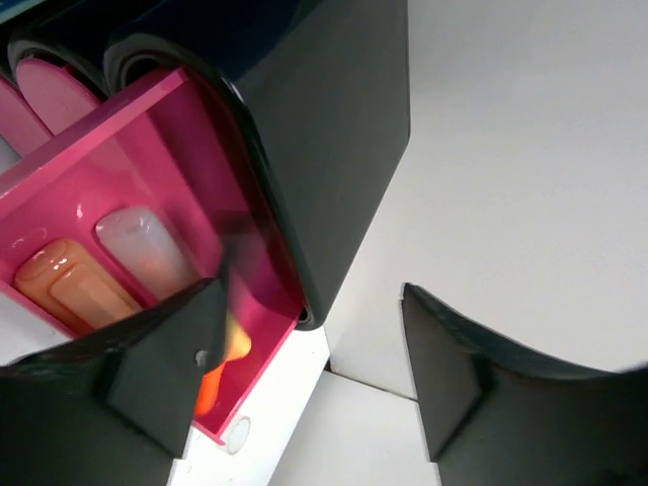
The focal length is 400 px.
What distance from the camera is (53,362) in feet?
0.24

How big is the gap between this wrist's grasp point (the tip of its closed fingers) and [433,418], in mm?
64

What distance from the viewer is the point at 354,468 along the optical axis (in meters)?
0.73

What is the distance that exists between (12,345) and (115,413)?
23.9cm

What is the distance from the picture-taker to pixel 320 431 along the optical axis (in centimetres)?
79.1

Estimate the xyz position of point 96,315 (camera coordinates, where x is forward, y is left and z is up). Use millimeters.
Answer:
(138, 80, -24)

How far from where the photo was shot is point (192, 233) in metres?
0.18

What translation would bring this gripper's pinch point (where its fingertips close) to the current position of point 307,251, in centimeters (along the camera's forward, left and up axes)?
(5.1, 0.2, 1.4)

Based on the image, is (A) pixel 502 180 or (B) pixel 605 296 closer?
(A) pixel 502 180

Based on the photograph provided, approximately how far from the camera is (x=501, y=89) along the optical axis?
34.0 cm

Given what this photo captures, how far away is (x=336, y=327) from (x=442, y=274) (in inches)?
11.08

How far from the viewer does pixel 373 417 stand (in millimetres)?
793

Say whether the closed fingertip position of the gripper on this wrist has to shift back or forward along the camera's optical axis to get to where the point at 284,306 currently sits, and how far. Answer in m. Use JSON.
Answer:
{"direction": "forward", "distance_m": 0.101}

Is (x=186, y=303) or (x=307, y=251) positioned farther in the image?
(x=307, y=251)

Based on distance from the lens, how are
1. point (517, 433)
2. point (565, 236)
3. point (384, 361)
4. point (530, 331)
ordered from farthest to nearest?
point (384, 361) → point (530, 331) → point (565, 236) → point (517, 433)

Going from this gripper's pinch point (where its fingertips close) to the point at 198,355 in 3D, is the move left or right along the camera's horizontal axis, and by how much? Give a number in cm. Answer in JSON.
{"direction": "left", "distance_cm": 3.5}

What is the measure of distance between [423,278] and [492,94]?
26.9cm

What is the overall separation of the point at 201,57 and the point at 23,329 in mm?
237

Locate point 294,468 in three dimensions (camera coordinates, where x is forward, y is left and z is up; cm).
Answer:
(74.5, 5.7, -41.8)

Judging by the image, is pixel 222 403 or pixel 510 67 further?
pixel 510 67

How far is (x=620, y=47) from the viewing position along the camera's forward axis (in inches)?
11.24

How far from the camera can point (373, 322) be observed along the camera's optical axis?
2.227 feet

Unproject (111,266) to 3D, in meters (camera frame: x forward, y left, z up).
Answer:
(0.149, 0.080, -0.008)

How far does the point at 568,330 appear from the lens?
49.4 centimetres

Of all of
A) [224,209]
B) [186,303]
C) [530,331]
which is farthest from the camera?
[530,331]

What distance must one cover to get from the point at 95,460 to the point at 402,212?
1.449 feet

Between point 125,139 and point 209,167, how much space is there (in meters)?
0.03
